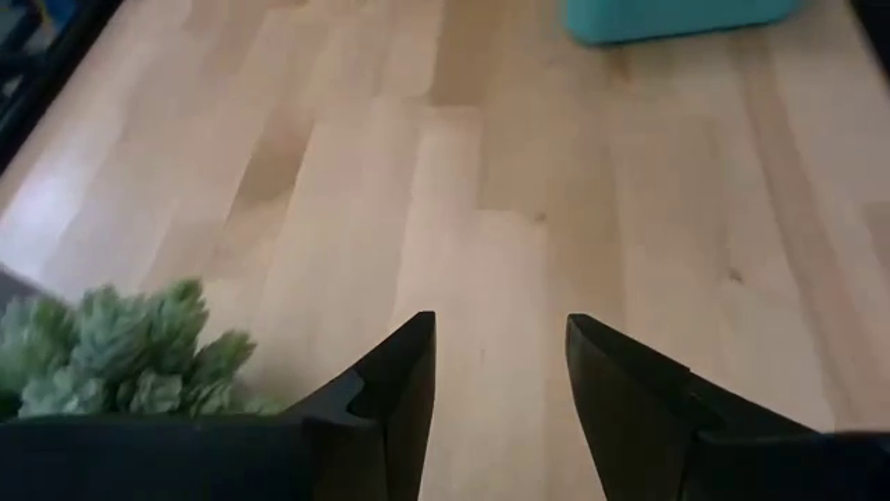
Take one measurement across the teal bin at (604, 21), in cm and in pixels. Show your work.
Real span ~ 15.1 cm
Edges: (566, 22), (762, 22)
Span in the image = 762 - 566 = 196 px
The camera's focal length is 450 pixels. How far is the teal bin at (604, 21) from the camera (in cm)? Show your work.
Depth = focal length * real span / span in the image = 450 * 15.1 / 196 = 34.7 cm
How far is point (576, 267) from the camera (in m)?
0.28
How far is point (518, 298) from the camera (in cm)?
27.7
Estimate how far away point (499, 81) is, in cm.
36.5
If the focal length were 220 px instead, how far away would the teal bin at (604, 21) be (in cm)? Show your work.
Depth = focal length * real span / span in the image = 220 * 15.1 / 196 = 16.9 cm
